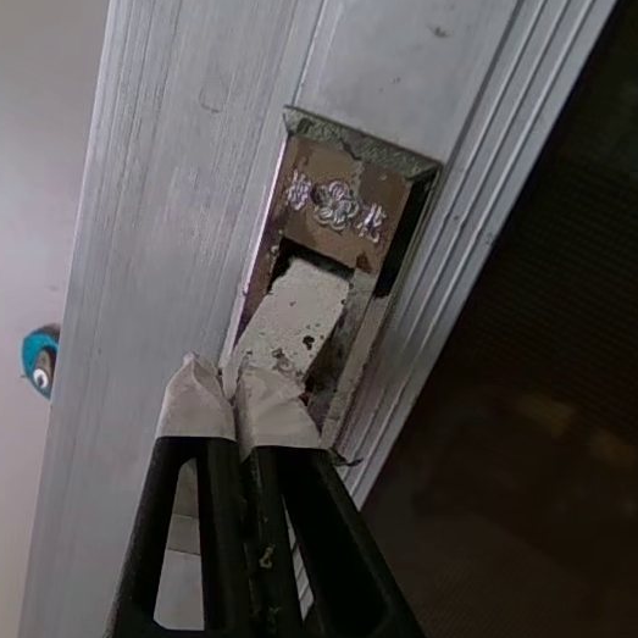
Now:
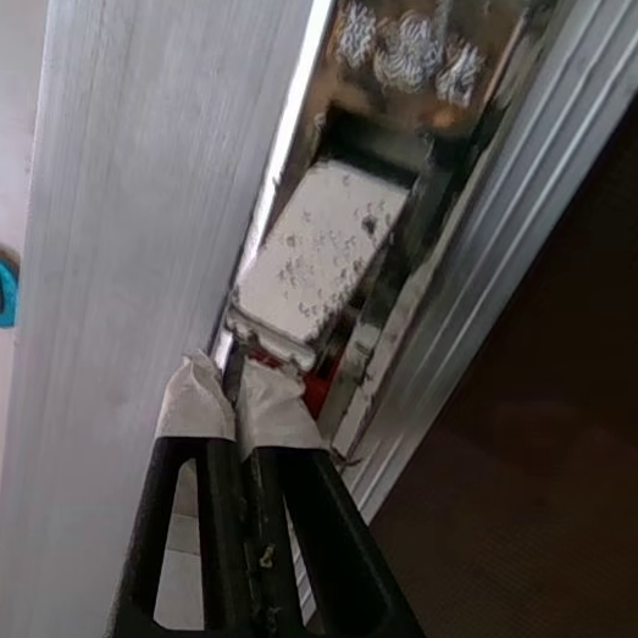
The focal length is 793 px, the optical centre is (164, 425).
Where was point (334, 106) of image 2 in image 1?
[285, 240]
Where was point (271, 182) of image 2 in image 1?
[242, 292]
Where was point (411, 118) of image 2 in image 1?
[340, 250]
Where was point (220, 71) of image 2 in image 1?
[208, 205]
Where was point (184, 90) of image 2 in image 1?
[182, 218]
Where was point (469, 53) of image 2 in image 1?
[375, 210]
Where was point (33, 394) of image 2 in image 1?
[62, 450]
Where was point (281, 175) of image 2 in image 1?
[248, 287]
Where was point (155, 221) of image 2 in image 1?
[160, 314]
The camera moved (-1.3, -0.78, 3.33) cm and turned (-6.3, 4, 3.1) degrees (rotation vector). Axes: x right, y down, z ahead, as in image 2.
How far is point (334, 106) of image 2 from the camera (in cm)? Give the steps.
Same point in image 1: (285, 240)
Lens distortion: small
With the camera's turn undone = (285, 240) rotated by (6.3, -4, -3.1) degrees = (219, 142)
Shift in x = 219 - 334 = -115 px
Pixels from centre = 219 - 164 = 55 px
Depth = (focal length * move right - pixels from centre * move ahead) / shift = (793 * (-1.3) - 55 * 3.33) / (-115) = (-1030.9 - 183.15) / (-115) = -1214.05 / (-115) = 10.6 cm
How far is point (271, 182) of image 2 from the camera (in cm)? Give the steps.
Same point in image 1: (242, 292)
Lens distortion: small
With the camera's turn undone = (242, 292) rotated by (6.3, -4, -3.1) degrees = (178, 198)
Shift in x = 178 - 271 = -93 px
Pixels from centre = 178 - 164 = 14 px
Depth = (focal length * move right - pixels from centre * move ahead) / shift = (793 * (-1.3) - 14 * 3.33) / (-93) = (-1030.9 - 46.62) / (-93) = -1077.52 / (-93) = 11.6 cm
